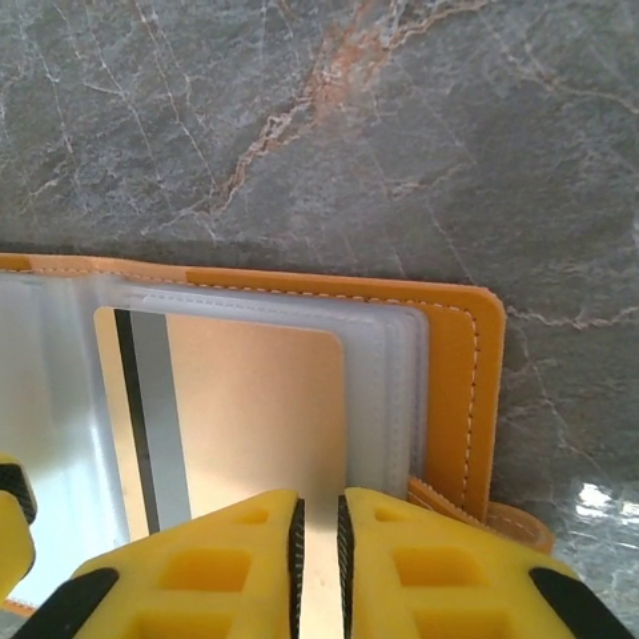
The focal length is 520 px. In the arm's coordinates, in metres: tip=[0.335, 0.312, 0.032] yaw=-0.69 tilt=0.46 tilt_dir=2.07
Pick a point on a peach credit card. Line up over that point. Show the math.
Peach credit card: pixel (249, 413)
Going straight down, the gripper lands at: (327, 504)
Error right in the picture ~ -0.016 m
Error up in the picture ~ 0.016 m
Picture right, in the arm's axes = (cos(yaw), sin(yaw)) = (cos(-0.69), sin(-0.69)) = (0.771, -0.637)
Picture up, in the arm's axes = (-sin(yaw), cos(yaw)) = (0.637, 0.771)
Move = error right * picture right + error up * picture up = -0.016 * (0.771, -0.637) + 0.016 * (0.637, 0.771) = (-0.002, 0.023) m
Goal = tip + move = (0.335, 0.312) + (-0.002, 0.023) = (0.333, 0.335) m
Distance to move = sqrt((-0.002)**2 + 0.023**2) = 0.023 m
Lined up before the move (within 0.02 m)? 0.023 >= 0.02, so no
